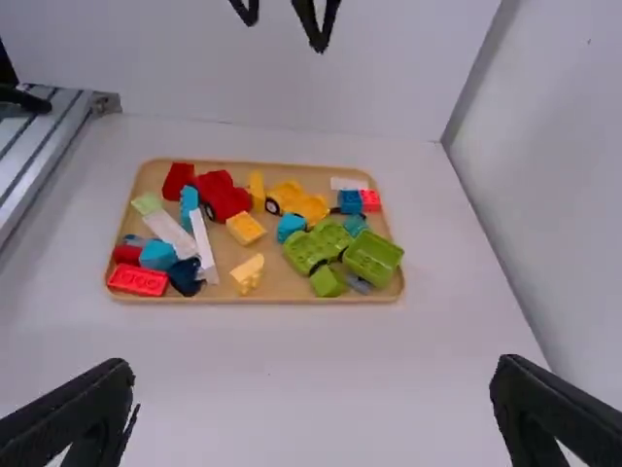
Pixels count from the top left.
Question: If grasping right here misses the red block at (132,279), was the gripper too far to the left or right in the camera view?
Answer: right

Question: Turning the camera which way, right or left, would fail to move the red block at (132,279) toward the centre of the frame?
Answer: right

